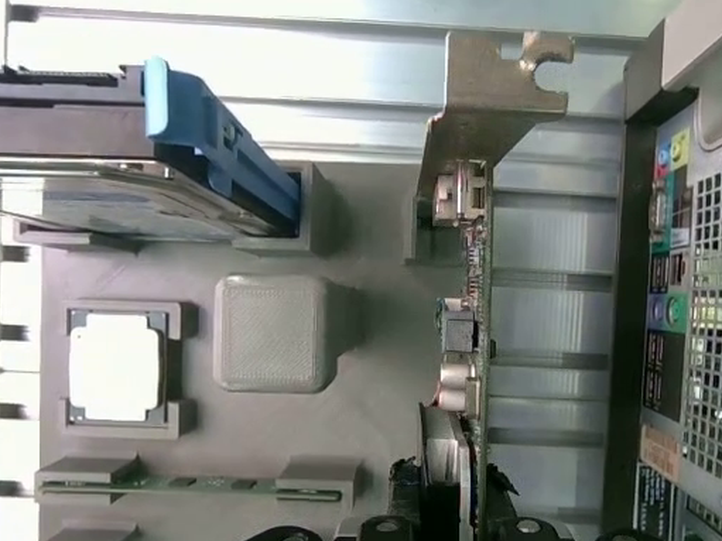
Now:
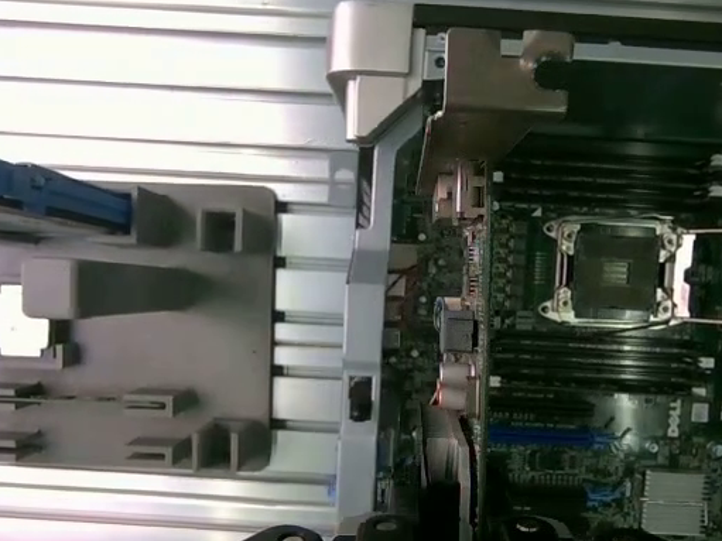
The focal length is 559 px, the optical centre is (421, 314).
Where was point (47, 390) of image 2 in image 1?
[150, 469]
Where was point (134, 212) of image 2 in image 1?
[306, 203]
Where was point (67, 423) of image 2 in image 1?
[177, 516]
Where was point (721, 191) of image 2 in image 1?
out of view
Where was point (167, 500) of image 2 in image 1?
out of view
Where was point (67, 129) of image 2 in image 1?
hidden
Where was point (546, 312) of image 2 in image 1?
out of view
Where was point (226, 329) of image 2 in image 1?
[417, 377]
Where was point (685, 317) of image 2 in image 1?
out of view
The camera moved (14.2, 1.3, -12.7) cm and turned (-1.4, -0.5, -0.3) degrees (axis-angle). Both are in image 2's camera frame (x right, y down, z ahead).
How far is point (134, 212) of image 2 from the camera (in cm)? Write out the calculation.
Same point in image 1: (306, 203)
Lens distortion: small
Corrected for the turn = (306, 203) rotated by (1.4, 0.5, 0.3) degrees = (311, 188)
Disparity in x = 311 − 134 = 177 px
Pixels from centre = 311 − 421 = -110 px
Depth = (focal length × move right − pixels from centre × move ahead) ÷ disparity = (559 × 14.2 − (-110) × (-12.7)) ÷ 177 = (7937.8 − 1397) ÷ 177 = 6540.8 ÷ 177 = 37.0 cm
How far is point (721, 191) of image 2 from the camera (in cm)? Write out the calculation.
Same point in image 1: out of view, so can't triangulate
Estimated depth ≈ 36.4 cm
